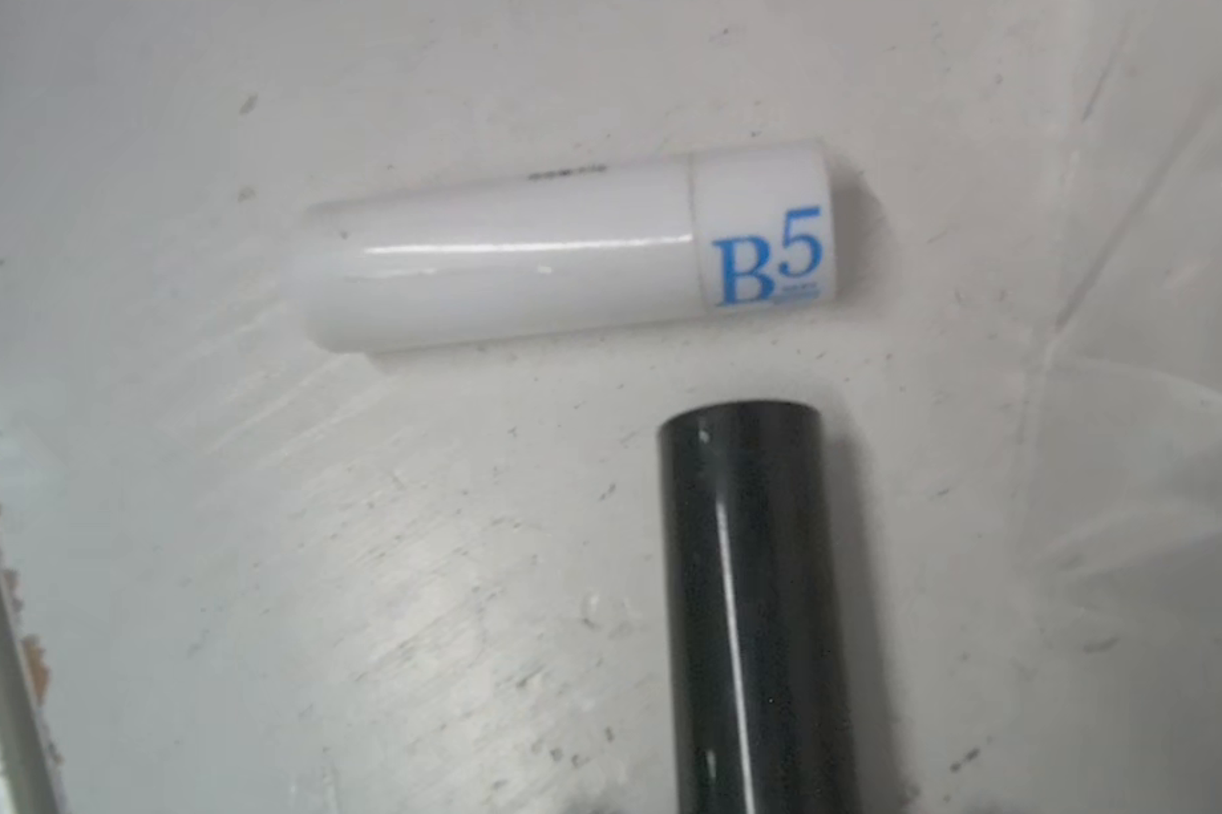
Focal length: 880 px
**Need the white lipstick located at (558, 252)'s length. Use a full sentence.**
The estimated length of the white lipstick located at (558, 252) is 6.9 centimeters.

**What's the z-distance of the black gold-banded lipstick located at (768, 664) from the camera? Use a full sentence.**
The photo places the black gold-banded lipstick located at (768, 664) at a depth of 9.1 centimeters.

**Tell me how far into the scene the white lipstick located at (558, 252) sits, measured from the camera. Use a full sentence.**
Relative to the camera, the white lipstick located at (558, 252) sits at a depth of 10.8 centimeters.

